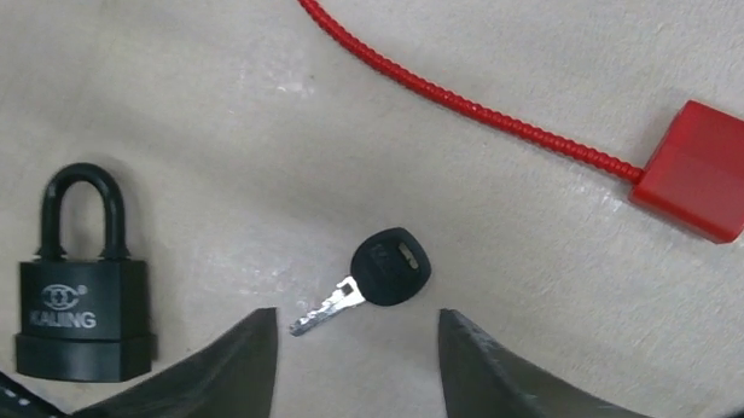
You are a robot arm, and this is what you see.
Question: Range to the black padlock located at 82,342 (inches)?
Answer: 8.1 inches

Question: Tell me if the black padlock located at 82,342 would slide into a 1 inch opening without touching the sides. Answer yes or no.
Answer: no

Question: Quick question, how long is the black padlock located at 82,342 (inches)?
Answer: 3.5 inches

